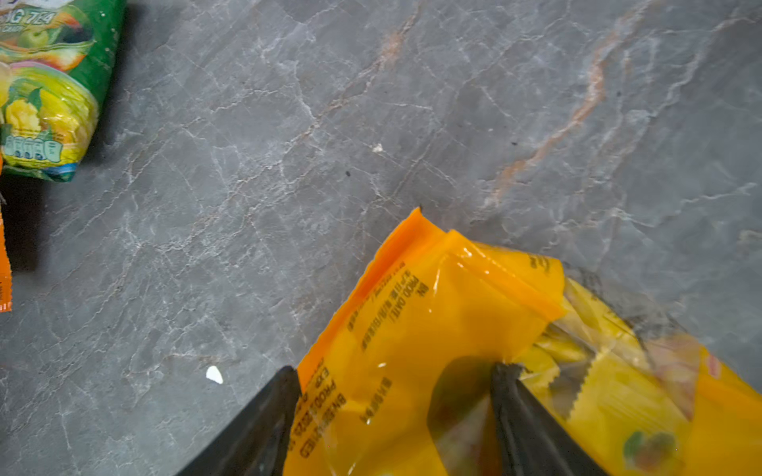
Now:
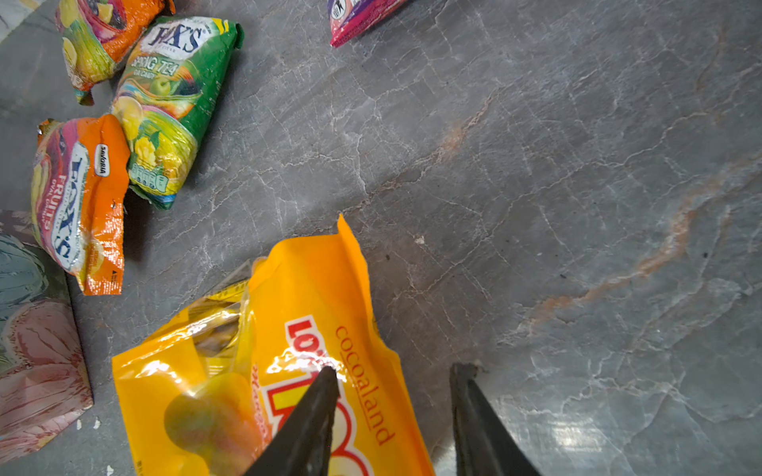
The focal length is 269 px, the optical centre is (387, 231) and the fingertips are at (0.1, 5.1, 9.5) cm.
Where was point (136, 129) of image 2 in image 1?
[5, 93]
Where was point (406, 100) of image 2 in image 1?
[339, 18]
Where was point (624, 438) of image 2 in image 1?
[593, 267]
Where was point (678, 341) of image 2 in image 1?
[614, 170]
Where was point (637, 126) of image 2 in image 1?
[547, 2]
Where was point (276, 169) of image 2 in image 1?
[206, 117]
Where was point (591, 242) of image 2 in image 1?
[531, 107]
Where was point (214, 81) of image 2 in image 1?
[109, 27]
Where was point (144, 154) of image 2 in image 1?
[22, 121]
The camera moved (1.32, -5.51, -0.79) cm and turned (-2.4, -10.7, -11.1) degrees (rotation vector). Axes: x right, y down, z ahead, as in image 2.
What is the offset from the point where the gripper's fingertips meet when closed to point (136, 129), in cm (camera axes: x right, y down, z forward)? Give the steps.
In image 1: (5, 93)
Lens distortion: small
Without the rotation = (5, 93) rotated by (2.4, 10.7, 11.1) degrees = (145, 52)
Disparity in y = 52 - 129 = -77 px
Pixels from centre = 52 - 231 = -179 px
Depth = (focal length × move down - pixels from centre × move ahead) / disparity = (269 × (-5.51) - (-179) × (-0.79)) / (-77) = (-1482.19 - 141.41) / (-77) = -1623.6 / (-77) = 21.1 cm
Right of the camera ≈ -19.8 cm
Down from the camera ≈ -7.4 cm
From the fingertips = (right, down, depth) - fingertips = (-19.8, -7.4, 21.1) - (0.1, 5.1, 9.5) = (-19.9, -12.5, 11.6) cm
Between the fingers? no
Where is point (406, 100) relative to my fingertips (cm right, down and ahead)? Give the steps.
In image 1: (339, 18)
Lens distortion: small
Without the rotation = (339, 18) rotated by (2.4, 10.7, 11.1) degrees = (433, -1)
Disparity in y = -1 - 100 = -101 px
Pixels from centre = -1 - 231 = -232 px
Depth = (focal length × move down - pixels from centre × move ahead) / disparity = (269 × (-5.51) - (-232) × (-0.79)) / (-101) = (-1482.19 - 183.28) / (-101) = -1665.47 / (-101) = 16.5 cm
Right of the camera ≈ 1.2 cm
Down from the camera ≈ -7.4 cm
From the fingertips = (right, down, depth) - fingertips = (1.2, -7.4, 16.5) - (0.1, 5.1, 9.5) = (1.1, -12.5, 7.0) cm
Between the fingers? no
